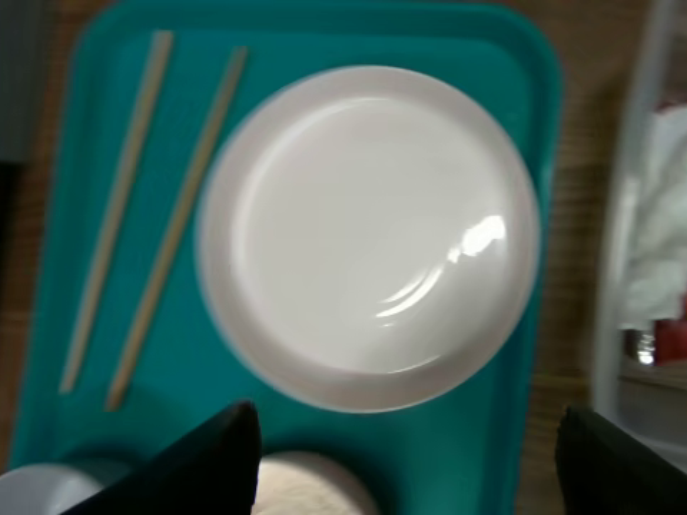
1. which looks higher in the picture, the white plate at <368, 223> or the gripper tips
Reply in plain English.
In the picture, the white plate at <368, 223> appears higher than the gripper tips.
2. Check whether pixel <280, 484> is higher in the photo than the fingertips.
No.
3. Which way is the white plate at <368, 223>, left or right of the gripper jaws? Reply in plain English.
The white plate at <368, 223>? left.
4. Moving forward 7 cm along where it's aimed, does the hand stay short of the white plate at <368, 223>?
Yes.
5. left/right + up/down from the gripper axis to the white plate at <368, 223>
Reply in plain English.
You'd move 2.2 cm left and 2.1 cm down.
